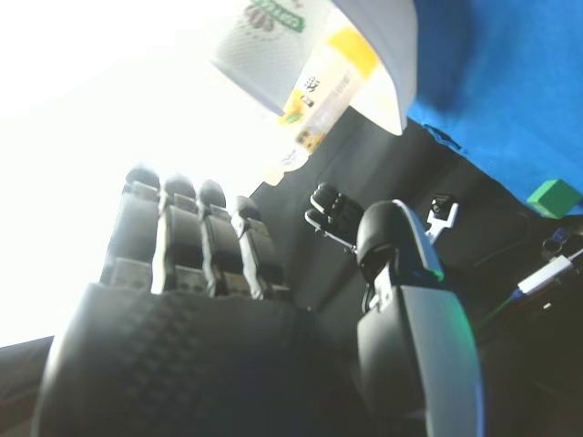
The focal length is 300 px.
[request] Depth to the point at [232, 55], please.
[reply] Approx. 8.2 in.
